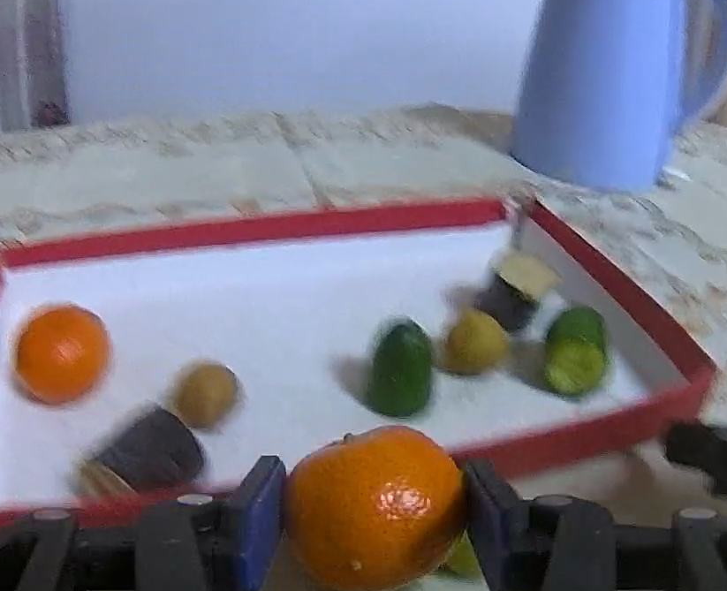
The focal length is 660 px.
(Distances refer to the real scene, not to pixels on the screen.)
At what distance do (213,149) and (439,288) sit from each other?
0.951 feet

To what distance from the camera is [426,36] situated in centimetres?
111.4

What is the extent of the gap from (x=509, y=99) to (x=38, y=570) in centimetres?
119.3

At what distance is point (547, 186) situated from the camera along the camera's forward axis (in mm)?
538

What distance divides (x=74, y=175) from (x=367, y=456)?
453 mm

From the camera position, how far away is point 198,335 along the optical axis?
1.018 feet

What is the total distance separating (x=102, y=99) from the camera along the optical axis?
1.239 metres

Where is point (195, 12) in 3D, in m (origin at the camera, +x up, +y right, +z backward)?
(0.533, -0.317, -1.135)

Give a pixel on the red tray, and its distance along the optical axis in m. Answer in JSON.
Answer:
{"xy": [609, 436], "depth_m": 0.242}

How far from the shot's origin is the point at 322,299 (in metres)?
0.347

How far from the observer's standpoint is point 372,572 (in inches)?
4.77

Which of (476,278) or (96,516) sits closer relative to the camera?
(96,516)

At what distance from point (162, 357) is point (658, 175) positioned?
18.93 inches

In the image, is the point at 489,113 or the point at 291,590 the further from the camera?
the point at 489,113

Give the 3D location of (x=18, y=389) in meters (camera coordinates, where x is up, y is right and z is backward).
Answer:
(-0.041, -0.155, -0.265)

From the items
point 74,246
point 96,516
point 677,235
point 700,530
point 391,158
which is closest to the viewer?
point 700,530

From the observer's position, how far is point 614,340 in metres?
0.324

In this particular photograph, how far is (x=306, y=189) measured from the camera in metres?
0.490
